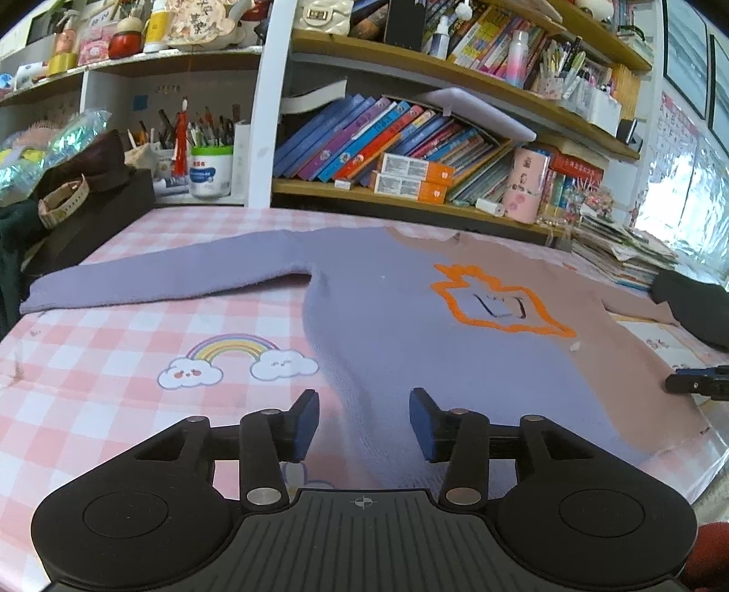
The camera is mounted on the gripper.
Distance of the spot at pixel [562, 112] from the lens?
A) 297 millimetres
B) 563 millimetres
B
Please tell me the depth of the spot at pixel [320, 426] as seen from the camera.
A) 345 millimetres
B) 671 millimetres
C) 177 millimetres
C
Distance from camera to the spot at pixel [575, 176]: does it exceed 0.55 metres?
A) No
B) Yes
B
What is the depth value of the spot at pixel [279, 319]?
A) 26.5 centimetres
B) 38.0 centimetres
A
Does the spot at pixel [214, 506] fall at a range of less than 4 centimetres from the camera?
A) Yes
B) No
B
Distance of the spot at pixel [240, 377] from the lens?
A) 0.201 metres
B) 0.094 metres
A
